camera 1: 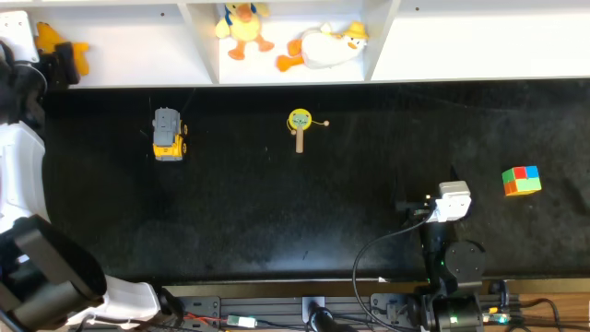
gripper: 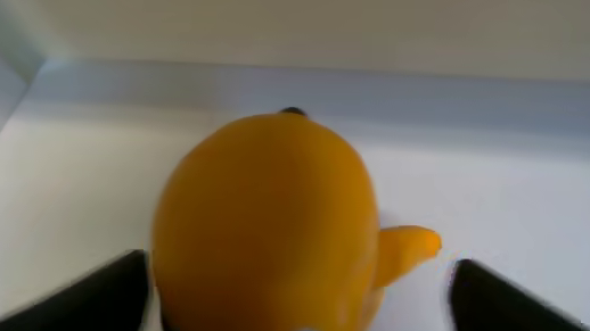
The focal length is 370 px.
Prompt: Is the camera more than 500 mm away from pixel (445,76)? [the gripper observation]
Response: nope

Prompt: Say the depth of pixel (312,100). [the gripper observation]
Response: The depth is 254 mm.

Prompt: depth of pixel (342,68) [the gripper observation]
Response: Looks like 266 mm.

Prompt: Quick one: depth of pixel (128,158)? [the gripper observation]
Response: Approximately 242 mm.

